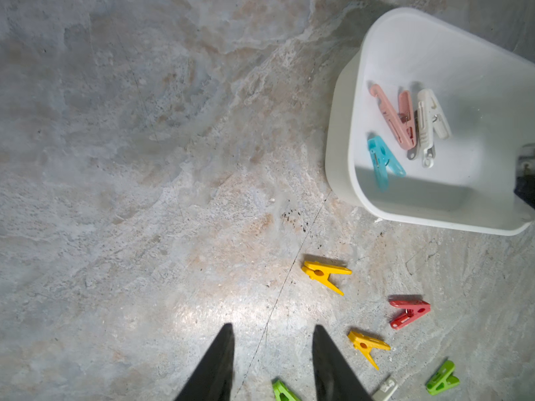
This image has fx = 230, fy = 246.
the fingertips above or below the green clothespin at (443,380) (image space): above
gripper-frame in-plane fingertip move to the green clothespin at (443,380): right by 227 mm / down by 242 mm
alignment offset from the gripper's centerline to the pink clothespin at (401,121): right by 150 mm / up by 51 mm
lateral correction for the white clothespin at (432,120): right by 179 mm
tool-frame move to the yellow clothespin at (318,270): right by 49 mm / down by 82 mm / forward by 125 mm
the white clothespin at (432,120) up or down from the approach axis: up
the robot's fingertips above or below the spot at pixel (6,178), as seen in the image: below
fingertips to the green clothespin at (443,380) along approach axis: 104 mm
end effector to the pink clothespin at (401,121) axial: 213 mm
